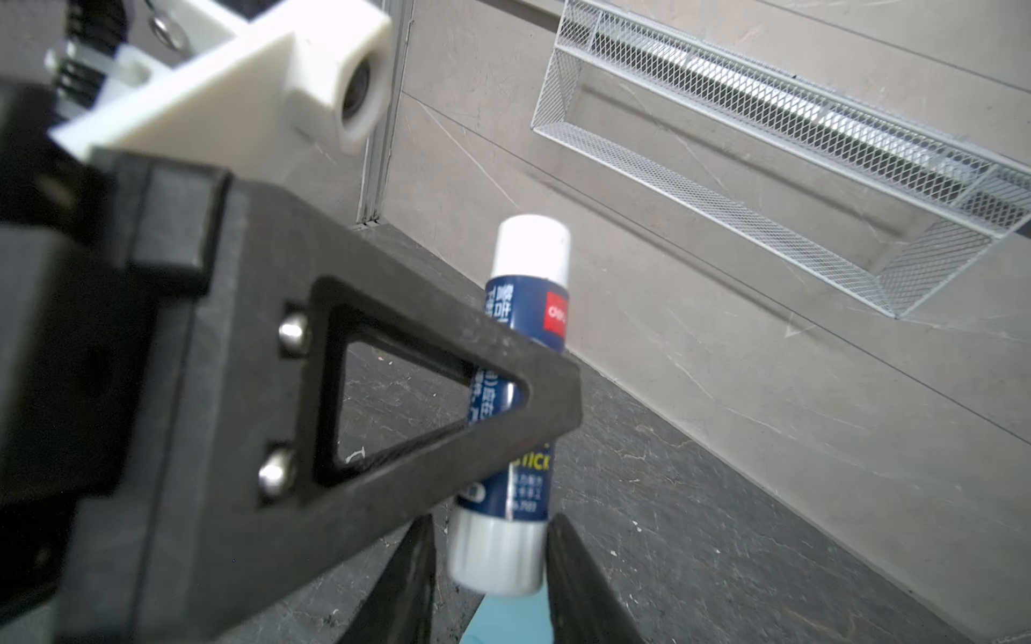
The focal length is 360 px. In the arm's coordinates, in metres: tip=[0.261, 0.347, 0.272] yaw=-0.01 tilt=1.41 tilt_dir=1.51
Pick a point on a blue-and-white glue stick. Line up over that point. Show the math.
Blue-and-white glue stick: at (499, 517)
Spot straight below the gripper: (488, 528)
Gap right in the image ≈ -0.001 m
Gap up in the image ≈ -0.003 m
Image right, in the arm's axes = (cos(yaw), sin(yaw)) = (cos(-0.01), sin(-0.01)) = (1.000, -0.010)
Image up, in the arm's axes = (-sin(yaw), cos(yaw)) = (0.010, 1.000)
Move = gap right × image right + gap up × image up = -0.001 × (1.000, -0.010) + (-0.003) × (0.010, 1.000) = (-0.001, -0.003) m
Target = tip + move = (0.261, 0.347) + (-0.001, -0.003) = (0.260, 0.344) m
Distance to move = √((-0.001)² + (-0.003)²) = 0.003 m
Already lined up (within 0.02 m)? 0.003 < 0.02, so yes
